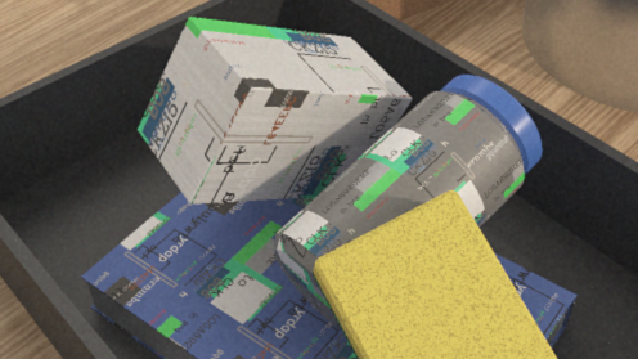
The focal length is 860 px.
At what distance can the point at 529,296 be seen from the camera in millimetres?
476

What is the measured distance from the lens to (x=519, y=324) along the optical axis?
0.378 metres

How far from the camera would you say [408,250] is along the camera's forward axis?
38.5 centimetres

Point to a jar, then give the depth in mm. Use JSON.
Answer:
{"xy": [413, 170], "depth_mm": 427}

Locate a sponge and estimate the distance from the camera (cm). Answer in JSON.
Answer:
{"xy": [448, 345], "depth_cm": 37.4}

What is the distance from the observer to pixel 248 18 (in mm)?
637

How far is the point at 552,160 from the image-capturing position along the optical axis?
531 millimetres

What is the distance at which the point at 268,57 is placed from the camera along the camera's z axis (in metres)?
0.444

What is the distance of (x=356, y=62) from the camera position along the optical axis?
1.636 ft

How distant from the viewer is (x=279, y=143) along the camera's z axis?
0.451 meters
